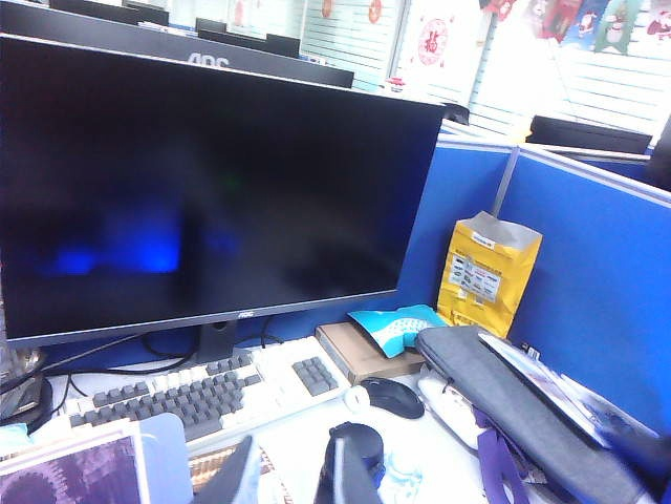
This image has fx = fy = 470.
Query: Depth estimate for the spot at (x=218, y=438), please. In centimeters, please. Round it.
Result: 71 centimeters.
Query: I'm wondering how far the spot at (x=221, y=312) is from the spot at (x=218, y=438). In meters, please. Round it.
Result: 0.18 meters.
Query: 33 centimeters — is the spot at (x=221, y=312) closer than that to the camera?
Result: No.
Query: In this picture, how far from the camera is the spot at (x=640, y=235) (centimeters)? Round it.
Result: 85 centimeters.
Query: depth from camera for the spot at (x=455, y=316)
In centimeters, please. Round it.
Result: 114 centimeters.
